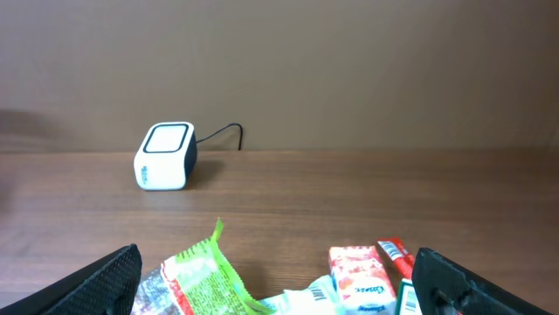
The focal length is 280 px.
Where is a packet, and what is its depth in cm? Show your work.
Pixel: (362, 283)
Endpoints: (337, 289), (386, 273)
Size in pixels = √((386 - 337)² + (289 - 273)²) = 52 px
Physical size ≈ 5.1 cm
Depth = focal length · physical size / size in pixels = 280 · 5.1 / 52 = 27.5 cm
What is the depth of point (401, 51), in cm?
53.4
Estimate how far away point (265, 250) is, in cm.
35.5
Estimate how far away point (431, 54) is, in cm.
53.3
